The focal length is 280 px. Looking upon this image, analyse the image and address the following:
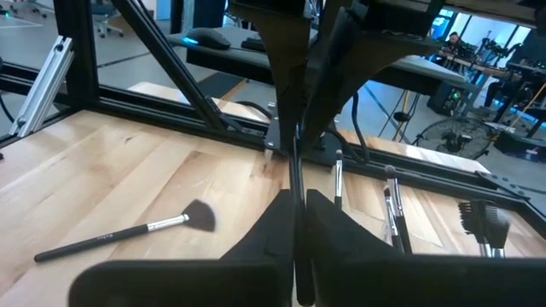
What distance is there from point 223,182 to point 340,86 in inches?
10.22

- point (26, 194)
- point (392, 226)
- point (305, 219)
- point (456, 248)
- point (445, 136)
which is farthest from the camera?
point (445, 136)

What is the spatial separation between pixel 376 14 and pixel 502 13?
0.046m

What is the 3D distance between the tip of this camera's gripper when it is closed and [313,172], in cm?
31.8

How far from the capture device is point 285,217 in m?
0.080

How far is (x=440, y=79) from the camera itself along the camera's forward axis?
0.674 metres

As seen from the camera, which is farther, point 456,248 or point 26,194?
point 456,248

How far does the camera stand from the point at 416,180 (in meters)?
0.439

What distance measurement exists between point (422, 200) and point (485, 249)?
0.802 ft

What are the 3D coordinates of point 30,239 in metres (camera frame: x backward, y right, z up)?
(-0.232, -0.204, -0.071)

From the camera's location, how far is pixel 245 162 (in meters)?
0.407

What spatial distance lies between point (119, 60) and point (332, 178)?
11.042 feet

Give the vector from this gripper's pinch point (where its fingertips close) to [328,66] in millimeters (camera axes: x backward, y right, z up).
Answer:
(-11, 15, 57)

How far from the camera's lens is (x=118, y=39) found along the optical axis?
382.4 cm

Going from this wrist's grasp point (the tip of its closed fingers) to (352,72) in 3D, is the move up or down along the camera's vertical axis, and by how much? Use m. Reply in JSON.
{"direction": "up", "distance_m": 0.052}

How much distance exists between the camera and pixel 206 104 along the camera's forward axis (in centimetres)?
41.8

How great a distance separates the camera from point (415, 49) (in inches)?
3.77

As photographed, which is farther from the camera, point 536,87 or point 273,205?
point 536,87

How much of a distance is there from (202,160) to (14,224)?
203 mm

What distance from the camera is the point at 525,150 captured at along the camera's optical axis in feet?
10.292

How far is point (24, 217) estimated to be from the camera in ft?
0.819

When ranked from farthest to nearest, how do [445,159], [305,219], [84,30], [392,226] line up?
[445,159] > [84,30] > [392,226] > [305,219]

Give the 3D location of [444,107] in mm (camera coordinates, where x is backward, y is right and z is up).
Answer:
(-3612, 2281, 618)

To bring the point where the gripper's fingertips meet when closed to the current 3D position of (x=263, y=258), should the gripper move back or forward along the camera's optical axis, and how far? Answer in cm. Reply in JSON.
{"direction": "back", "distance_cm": 5.1}

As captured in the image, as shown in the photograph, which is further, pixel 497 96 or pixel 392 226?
pixel 497 96

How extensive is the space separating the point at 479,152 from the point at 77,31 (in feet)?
9.341

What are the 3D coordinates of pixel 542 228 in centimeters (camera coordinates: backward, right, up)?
(-40.3, 39.7, -10.7)
